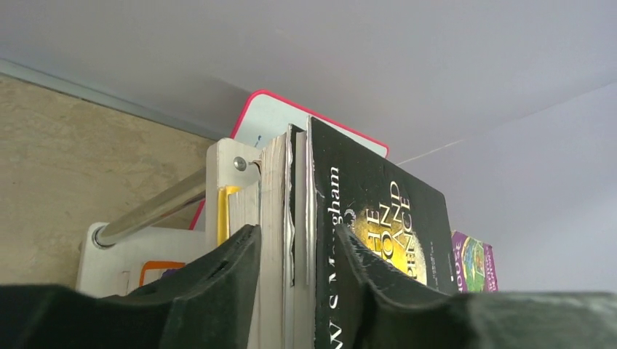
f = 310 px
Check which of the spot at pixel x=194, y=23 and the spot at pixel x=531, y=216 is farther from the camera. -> the spot at pixel x=531, y=216
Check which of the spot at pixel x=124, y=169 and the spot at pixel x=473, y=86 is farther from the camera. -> the spot at pixel x=473, y=86
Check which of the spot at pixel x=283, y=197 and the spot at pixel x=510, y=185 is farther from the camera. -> the spot at pixel x=510, y=185
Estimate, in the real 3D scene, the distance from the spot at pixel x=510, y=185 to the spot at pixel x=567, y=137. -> 171 mm
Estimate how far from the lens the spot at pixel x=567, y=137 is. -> 769 mm
